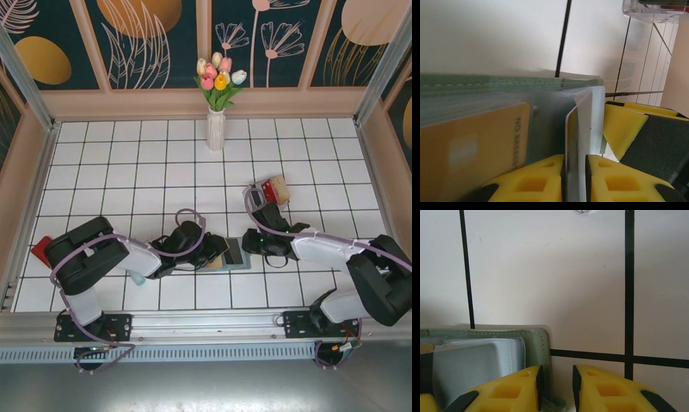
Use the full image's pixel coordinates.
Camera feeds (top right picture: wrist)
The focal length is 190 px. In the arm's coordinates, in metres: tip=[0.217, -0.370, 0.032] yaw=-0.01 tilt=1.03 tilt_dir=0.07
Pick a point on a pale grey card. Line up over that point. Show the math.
Pale grey card: pixel (576, 131)
Spot straight below the gripper: (574, 162)
Error right in the picture ≈ 0.011 m
Error up in the picture ≈ 0.011 m
Picture right, in the arm's axes = (cos(yaw), sin(yaw)) = (cos(-0.01), sin(-0.01)) = (1.000, -0.010)
Picture up, in the arm's axes = (-sin(yaw), cos(yaw)) = (0.010, 1.000)
Move = error right · picture right + error up · picture up = 0.011 · (1.000, -0.010) + 0.011 · (0.010, 1.000) = (0.011, 0.011) m
Goal = tip + move = (0.217, -0.370) + (0.011, 0.011) = (0.228, -0.359) m
Distance to move = √(0.011² + 0.011²) = 0.016 m
Lined up before moving (within 0.02 m)? 0.016 < 0.02, so yes
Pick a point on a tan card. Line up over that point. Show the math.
Tan card: pixel (473, 155)
Spot straight below the gripper: (574, 162)
Error right in the picture ≈ -0.039 m
Error up in the picture ≈ 0.028 m
Picture right, in the arm's axes = (cos(yaw), sin(yaw)) = (cos(-0.01), sin(-0.01)) = (1.000, -0.010)
Picture up, in the arm's axes = (-sin(yaw), cos(yaw)) = (0.010, 1.000)
Move = error right · picture right + error up · picture up = -0.039 · (1.000, -0.010) + 0.028 · (0.010, 1.000) = (-0.039, 0.028) m
Goal = tip + move = (0.217, -0.370) + (-0.039, 0.028) = (0.178, -0.342) m
Distance to move = √((-0.039)² + 0.028²) = 0.048 m
Lined up before moving (within 0.02 m)? 0.048 ≥ 0.02, so no
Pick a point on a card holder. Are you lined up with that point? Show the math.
Card holder: pixel (516, 80)
Spot straight below the gripper: (574, 162)
Error right in the picture ≈ -0.011 m
Error up in the picture ≈ 0.042 m
Picture right, in the arm's axes = (cos(yaw), sin(yaw)) = (cos(-0.01), sin(-0.01)) = (1.000, -0.010)
Picture up, in the arm's axes = (-sin(yaw), cos(yaw)) = (0.010, 1.000)
Move = error right · picture right + error up · picture up = -0.011 · (1.000, -0.010) + 0.042 · (0.010, 1.000) = (-0.011, 0.042) m
Goal = tip + move = (0.217, -0.370) + (-0.011, 0.042) = (0.206, -0.328) m
Distance to move = √((-0.011)² + 0.042²) = 0.043 m
Lined up (within 0.02 m)? 0.043 ≥ 0.02, so no
